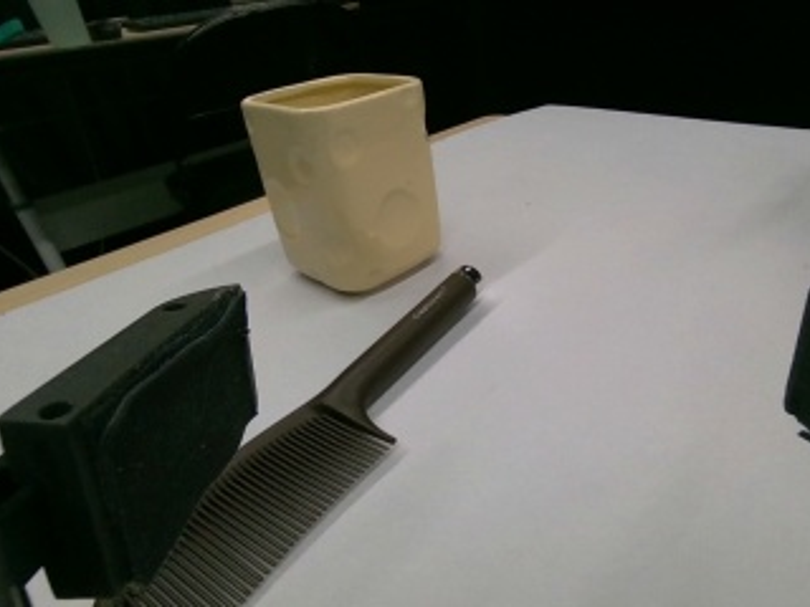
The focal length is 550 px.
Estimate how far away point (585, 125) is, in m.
0.61
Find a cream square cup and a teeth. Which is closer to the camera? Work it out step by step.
Cream square cup: pixel (337, 127), depth ~ 27.1 cm
Teeth: pixel (277, 489), depth ~ 19.9 cm
Depths: 19.9 < 27.1
Answer: teeth
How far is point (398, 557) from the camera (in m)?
0.18
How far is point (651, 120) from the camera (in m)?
0.61
